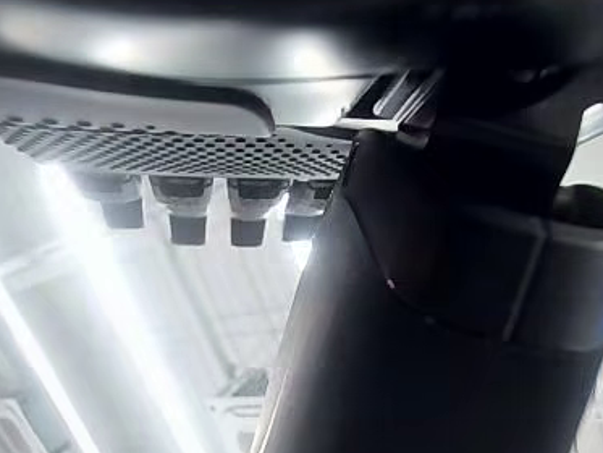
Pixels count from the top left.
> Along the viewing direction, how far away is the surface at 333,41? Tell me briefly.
0.049 metres.
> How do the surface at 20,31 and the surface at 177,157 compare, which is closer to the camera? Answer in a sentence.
The nearer one is the surface at 20,31.
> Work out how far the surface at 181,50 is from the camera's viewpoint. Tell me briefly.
0.048 metres, roughly.
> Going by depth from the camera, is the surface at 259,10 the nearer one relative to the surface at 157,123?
yes
